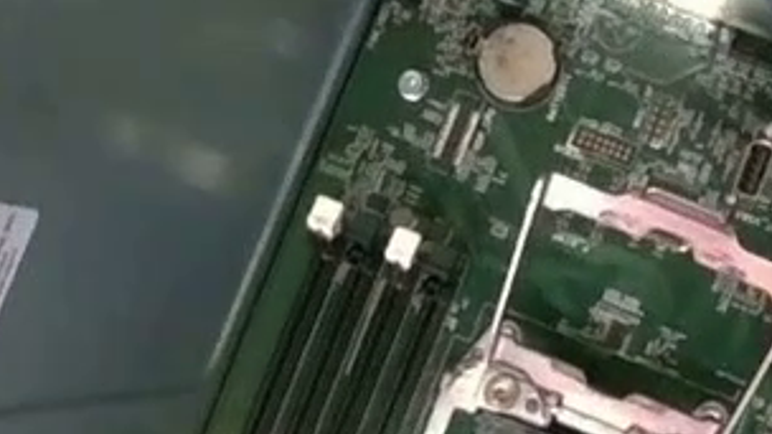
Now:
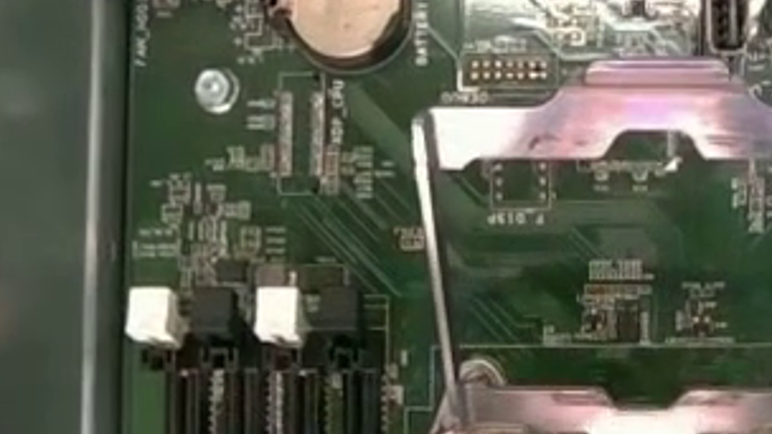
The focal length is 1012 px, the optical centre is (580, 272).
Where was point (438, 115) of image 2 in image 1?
[554, 178]
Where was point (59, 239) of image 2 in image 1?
[284, 146]
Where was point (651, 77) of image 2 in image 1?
[682, 208]
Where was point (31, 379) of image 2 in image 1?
[239, 227]
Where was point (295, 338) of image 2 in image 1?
[407, 265]
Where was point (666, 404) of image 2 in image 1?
[619, 397]
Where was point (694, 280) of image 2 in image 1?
[668, 327]
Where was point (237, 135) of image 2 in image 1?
[413, 118]
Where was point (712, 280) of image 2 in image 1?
[679, 331]
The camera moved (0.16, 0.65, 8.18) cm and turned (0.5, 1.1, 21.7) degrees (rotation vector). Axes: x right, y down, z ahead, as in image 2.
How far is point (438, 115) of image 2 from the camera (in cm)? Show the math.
Match in image 1: (554, 178)
Lens distortion: small
Corrected for the turn = (554, 178) rotated by (-0.5, -1.1, -21.7) degrees = (504, 207)
Disparity in y = 207 - 115 = 92 px
Pixels from centre = 207 - 272 = -65 px
Depth = (focal length * move down - pixels from centre * move ahead) / disparity = (1012 * 0.65 - (-65) * 8.18) / 92 = (657.8 - (-531.7)) / 92 = 1189.5 / 92 = 12.9 cm
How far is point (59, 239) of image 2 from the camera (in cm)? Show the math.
Match in image 1: (284, 146)
Lens distortion: small
Corrected for the turn = (284, 146) rotated by (-0.5, -1.1, -21.7) degrees = (239, 277)
Disparity in x = 239 - 59 = 180 px
Pixels from centre = 239 - 580 = -341 px
Depth = (focal length * move right - pixels from centre * move ahead) / disparity = (1012 * 0.16 - (-341) * 8.18) / 180 = (161.92 - (-2789.38)) / 180 = 2951.3 / 180 = 16.4 cm
